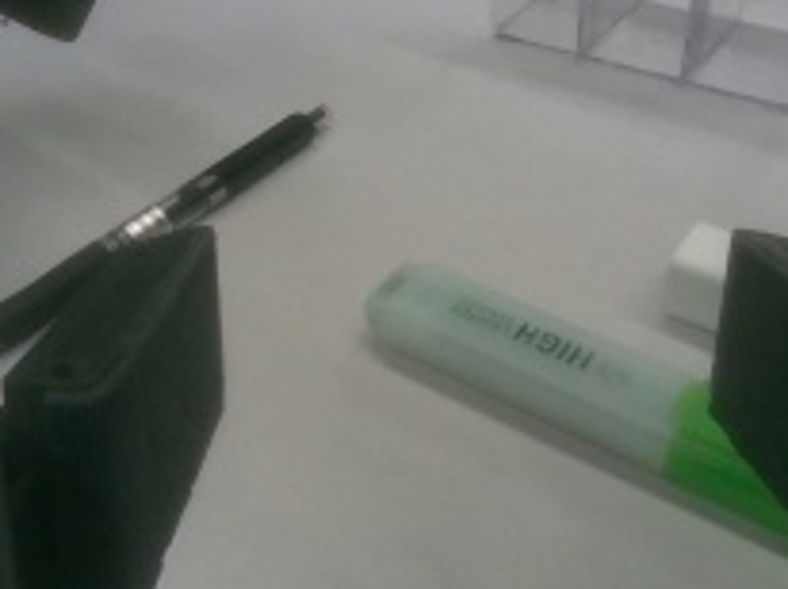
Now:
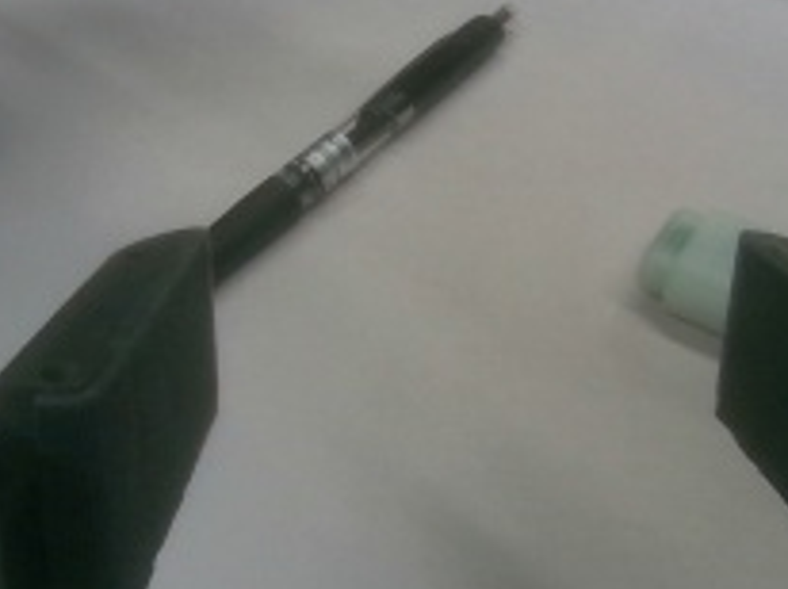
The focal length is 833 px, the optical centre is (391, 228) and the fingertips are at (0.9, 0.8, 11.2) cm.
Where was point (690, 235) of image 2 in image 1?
[402, 283]
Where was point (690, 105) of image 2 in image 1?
[457, 184]
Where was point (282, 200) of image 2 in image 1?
[97, 261]
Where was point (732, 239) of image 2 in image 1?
[434, 285]
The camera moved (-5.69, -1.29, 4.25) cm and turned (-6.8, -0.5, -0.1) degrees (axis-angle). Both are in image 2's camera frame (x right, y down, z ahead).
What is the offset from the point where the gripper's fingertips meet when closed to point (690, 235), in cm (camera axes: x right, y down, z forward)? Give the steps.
In image 1: (402, 283)
Lens distortion: small
Without the rotation = (402, 283) rotated by (6.8, 0.5, 0.1) degrees = (409, 184)
Disparity in x = 409 - 690 = -281 px
Pixels from centre = 409 - 391 = 18 px
Depth = (focal length * move right - pixels from centre * move ahead) / disparity = (833 * (-5.69) - 18 * 4.25) / (-281) = (-4739.77 - 76.5) / (-281) = -4816.27 / (-281) = 17.1 cm
Right of the camera = (x - centre x) * depth / focal length = (690 - 391) * 17.1 / 833 = 6.1 cm
Down from the camera = (y - centre y) * depth / focal length = (235 - 228) * 17.1 / 833 = 0.1 cm
From the fingertips = (right, down, depth) - fingertips = (6.1, 0.1, 17.1) - (0.9, 0.8, 11.2) = (5.2, -0.7, 5.9) cm
Between the fingers? no
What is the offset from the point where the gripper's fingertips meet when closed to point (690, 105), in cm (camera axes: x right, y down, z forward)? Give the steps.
In image 1: (457, 184)
Lens distortion: small
Without the rotation = (457, 184) rotated by (6.8, 0.5, 0.1) degrees = (465, 84)
Disparity in x = 465 - 690 = -225 px
Pixels from centre = 465 - 391 = 74 px
Depth = (focal length * move right - pixels from centre * move ahead) / disparity = (833 * (-5.69) - 74 * 4.25) / (-225) = (-4739.77 - 314.5) / (-225) = -5054.27 / (-225) = 22.5 cm
Right of the camera = (x - centre x) * depth / focal length = (690 - 391) * 22.5 / 833 = 8.1 cm
Down from the camera = (y - centre y) * depth / focal length = (105 - 228) * 22.5 / 833 = -3.3 cm
From the fingertips = (right, down, depth) - fingertips = (8.1, -3.3, 22.5) - (0.9, 0.8, 11.2) = (7.2, -4.1, 11.3) cm
Between the fingers? no
